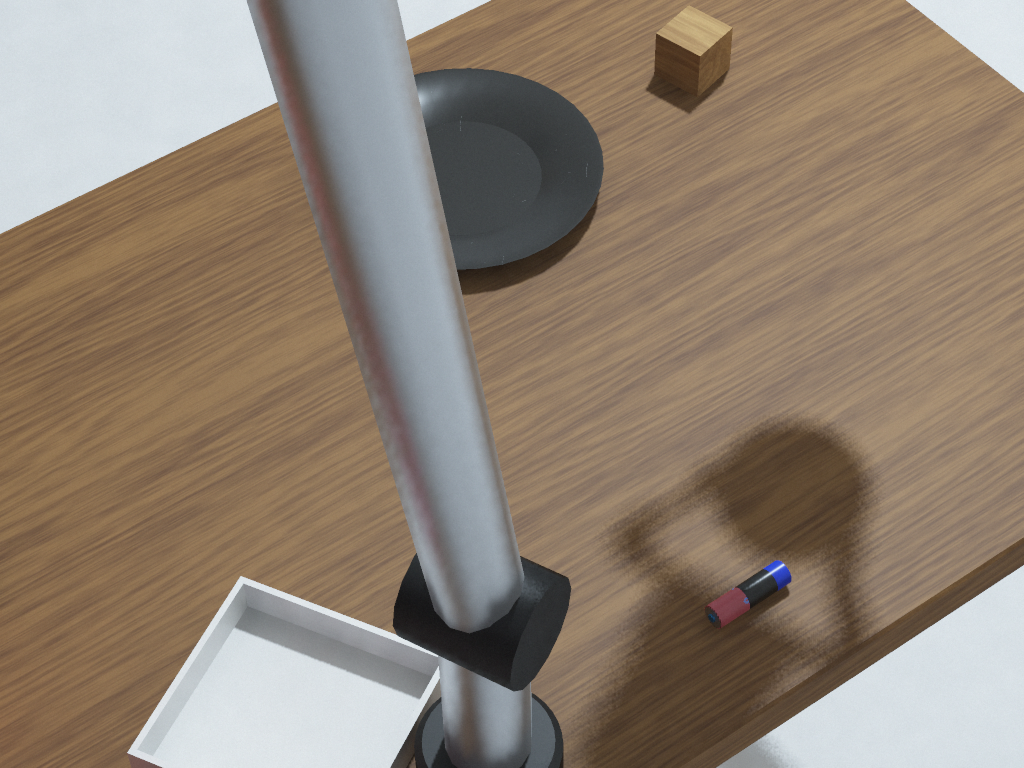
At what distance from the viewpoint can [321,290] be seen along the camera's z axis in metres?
1.36

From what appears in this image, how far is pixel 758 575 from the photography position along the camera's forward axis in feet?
3.93

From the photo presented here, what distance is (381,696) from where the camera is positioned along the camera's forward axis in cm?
116.6

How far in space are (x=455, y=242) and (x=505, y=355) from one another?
90mm

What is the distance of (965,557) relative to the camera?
4.005ft

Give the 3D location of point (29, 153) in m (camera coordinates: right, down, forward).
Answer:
(-0.506, -0.242, 2.330)

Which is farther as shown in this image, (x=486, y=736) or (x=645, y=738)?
(x=645, y=738)

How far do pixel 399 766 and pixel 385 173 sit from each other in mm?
500

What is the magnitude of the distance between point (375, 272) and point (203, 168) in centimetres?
70.3

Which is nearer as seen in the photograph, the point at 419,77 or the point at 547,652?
the point at 547,652

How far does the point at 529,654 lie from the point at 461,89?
0.55m

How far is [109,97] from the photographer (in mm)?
2383

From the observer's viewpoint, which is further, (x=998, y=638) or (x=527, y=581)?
(x=998, y=638)

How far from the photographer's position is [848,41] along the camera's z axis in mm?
1494

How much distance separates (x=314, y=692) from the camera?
1.17 meters

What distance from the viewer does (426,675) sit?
1174 millimetres

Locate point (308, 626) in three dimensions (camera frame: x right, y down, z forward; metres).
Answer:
(-0.109, 0.130, 1.191)
